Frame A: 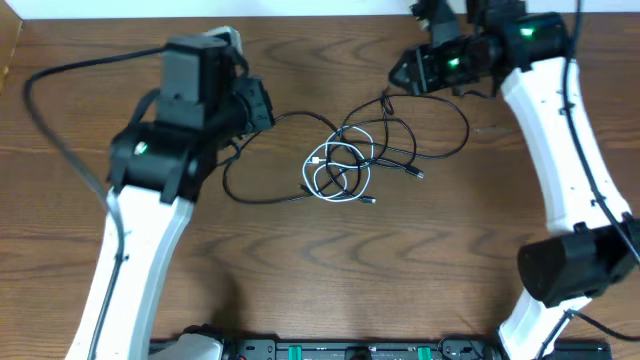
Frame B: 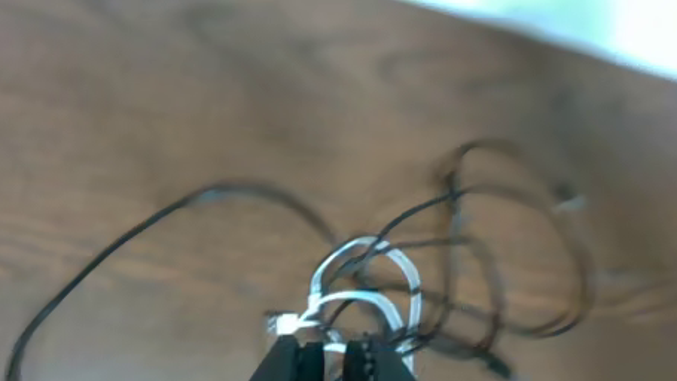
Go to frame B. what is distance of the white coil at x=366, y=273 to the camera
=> Its depth is about 448 millimetres.
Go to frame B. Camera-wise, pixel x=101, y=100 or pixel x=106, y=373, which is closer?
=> That's pixel x=106, y=373.
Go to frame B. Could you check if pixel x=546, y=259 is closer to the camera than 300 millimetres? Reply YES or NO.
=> NO
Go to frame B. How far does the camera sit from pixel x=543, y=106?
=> It's about 591 millimetres away.
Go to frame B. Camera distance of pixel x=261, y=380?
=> Somewhere near 73 millimetres.
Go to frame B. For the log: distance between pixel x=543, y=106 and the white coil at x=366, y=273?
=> Close to 321 millimetres.
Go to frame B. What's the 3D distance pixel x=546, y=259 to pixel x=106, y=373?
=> Straight line: 437 millimetres.
